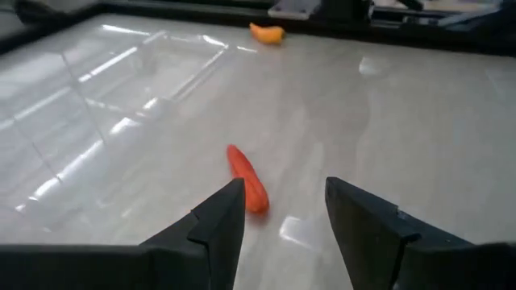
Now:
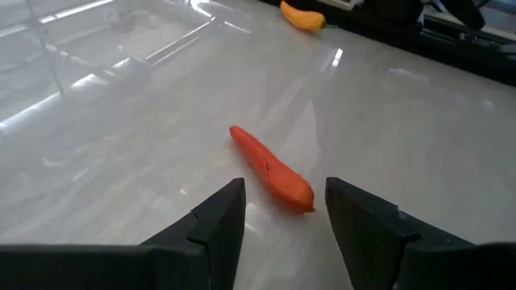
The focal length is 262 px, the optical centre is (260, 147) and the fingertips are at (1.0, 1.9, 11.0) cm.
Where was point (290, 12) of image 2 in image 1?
[257, 31]
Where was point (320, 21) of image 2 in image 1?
[280, 33]
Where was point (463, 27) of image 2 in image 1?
[408, 10]
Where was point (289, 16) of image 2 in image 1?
[257, 34]
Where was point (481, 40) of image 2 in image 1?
[422, 19]
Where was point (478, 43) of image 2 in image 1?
[418, 22]
